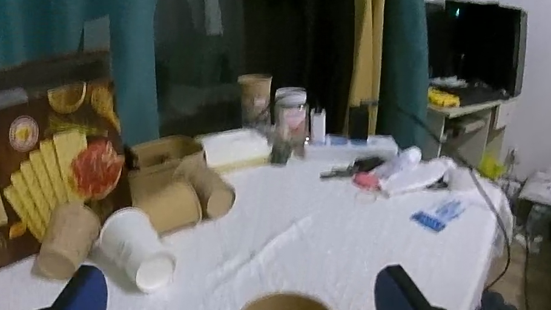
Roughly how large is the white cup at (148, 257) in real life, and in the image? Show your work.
Real size ≈ 10.3 cm
Edge pixels: (108, 218), (171, 279)
Size in the image = √((171 − 108)² + (279 − 218)²) = 88 px
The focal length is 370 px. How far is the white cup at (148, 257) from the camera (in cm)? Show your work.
Depth = focal length × real size ÷ size in the image = 370 × 10.3 ÷ 88 = 43.3 cm
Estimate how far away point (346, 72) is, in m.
1.149
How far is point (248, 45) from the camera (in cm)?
137.7
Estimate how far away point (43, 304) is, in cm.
37.2
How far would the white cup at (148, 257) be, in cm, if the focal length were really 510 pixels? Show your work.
Depth = focal length × real size ÷ size in the image = 510 × 10.3 ÷ 88 = 59.7 cm
